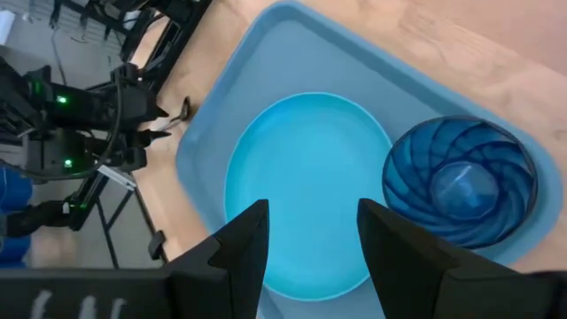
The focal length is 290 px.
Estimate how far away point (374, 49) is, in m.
0.330
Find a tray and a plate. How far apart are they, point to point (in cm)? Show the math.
Tray: pixel (299, 54), depth ≈ 41.7 cm
Plate: pixel (314, 145), depth ≈ 37.4 cm
Gap across the image ≈ 13.6 cm
Depth gap = 41.7 - 37.4 = 4.3 cm
Straight-line distance = sqrt(gap across the image^2 + depth gap^2) = sqrt(13.6^2 + 4.3^2) = 14.3 cm
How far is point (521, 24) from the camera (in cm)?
26.9
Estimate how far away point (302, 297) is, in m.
0.332
